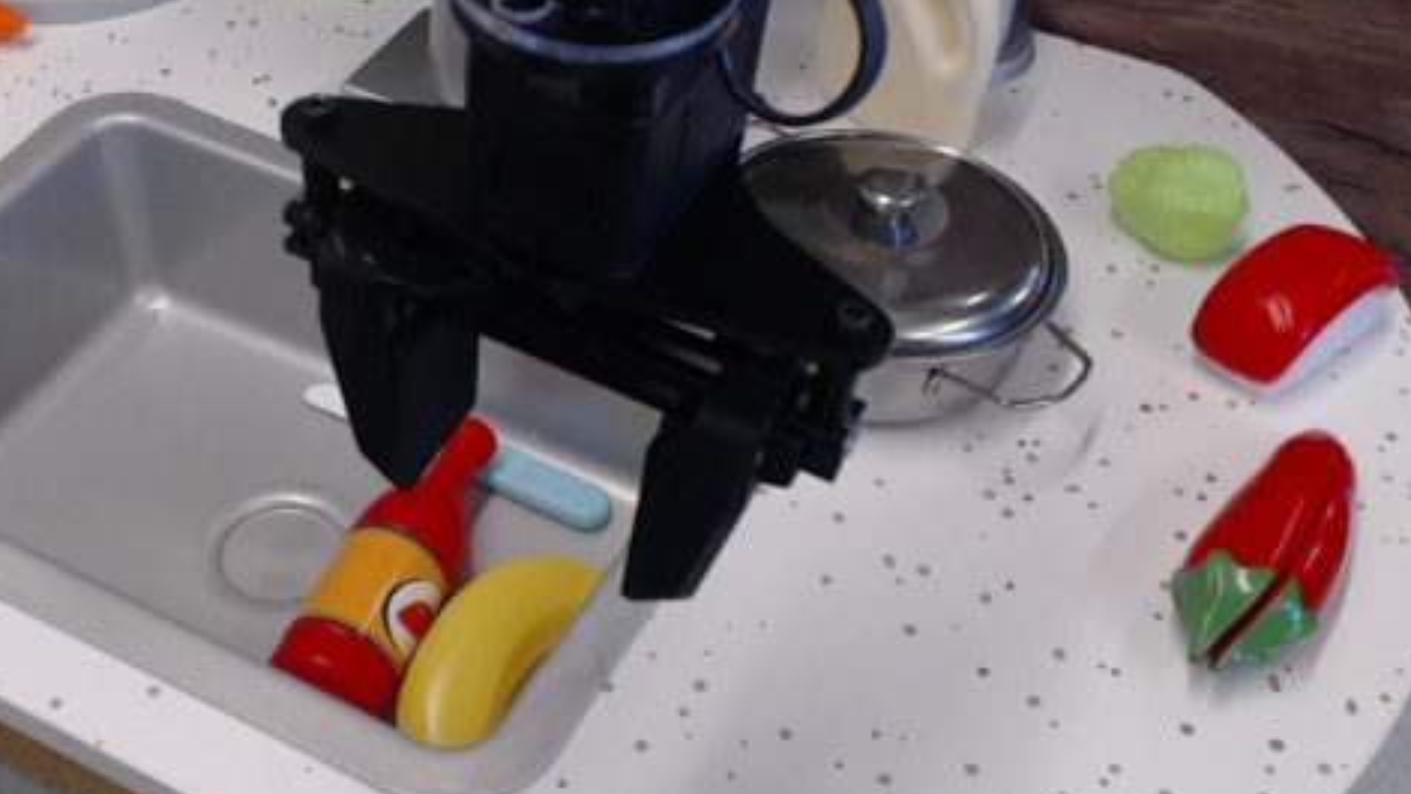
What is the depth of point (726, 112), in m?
0.278
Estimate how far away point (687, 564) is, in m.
0.295
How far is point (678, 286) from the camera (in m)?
0.268
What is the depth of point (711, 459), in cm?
27.5
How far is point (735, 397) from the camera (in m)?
0.273
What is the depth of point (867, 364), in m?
0.261
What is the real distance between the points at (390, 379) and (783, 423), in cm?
6.9
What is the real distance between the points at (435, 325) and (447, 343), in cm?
0.9
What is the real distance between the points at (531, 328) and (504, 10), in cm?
6.7
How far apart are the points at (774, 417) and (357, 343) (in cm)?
7.0
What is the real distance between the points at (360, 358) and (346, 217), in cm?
2.4
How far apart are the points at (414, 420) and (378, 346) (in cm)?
3.0
